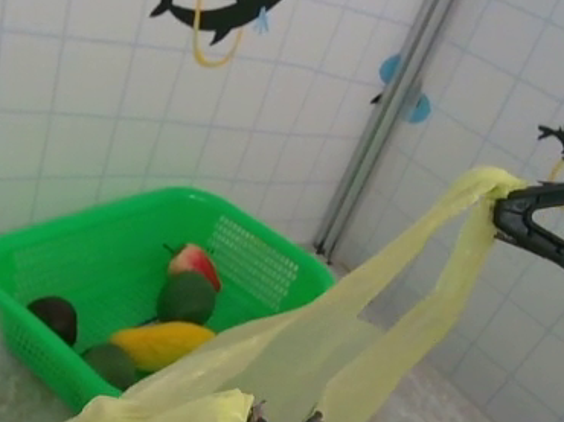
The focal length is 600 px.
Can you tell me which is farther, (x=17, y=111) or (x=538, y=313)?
(x=538, y=313)

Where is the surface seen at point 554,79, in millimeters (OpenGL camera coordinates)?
(340, 163, -792)

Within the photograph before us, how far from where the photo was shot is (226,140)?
2.652ft

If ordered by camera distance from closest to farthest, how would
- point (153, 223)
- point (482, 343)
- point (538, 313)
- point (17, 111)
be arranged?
point (17, 111) < point (153, 223) < point (538, 313) < point (482, 343)

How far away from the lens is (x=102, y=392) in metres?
0.45

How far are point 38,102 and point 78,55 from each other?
6.5cm

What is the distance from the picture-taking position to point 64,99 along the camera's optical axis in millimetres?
633

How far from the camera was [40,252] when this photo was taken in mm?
608

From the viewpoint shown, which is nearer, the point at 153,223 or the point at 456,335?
the point at 153,223

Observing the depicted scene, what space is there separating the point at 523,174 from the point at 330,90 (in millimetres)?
284

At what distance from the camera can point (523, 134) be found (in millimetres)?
821

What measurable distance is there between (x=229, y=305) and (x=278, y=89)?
0.29 metres

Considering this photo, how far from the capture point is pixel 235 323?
0.74m

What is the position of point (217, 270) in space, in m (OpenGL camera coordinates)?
(-0.089, -0.081, -0.807)

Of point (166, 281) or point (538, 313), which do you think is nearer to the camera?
point (166, 281)

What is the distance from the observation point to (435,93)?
91.3 cm

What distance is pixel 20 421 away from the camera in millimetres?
509

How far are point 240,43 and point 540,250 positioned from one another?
541 mm

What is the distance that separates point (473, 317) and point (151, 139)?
517 mm

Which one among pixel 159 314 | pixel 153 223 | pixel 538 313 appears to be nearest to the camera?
pixel 159 314

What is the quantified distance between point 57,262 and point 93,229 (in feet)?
0.19

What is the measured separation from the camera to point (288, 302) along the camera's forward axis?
30.10 inches

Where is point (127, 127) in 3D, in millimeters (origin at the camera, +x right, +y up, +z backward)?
(-184, 99, -700)
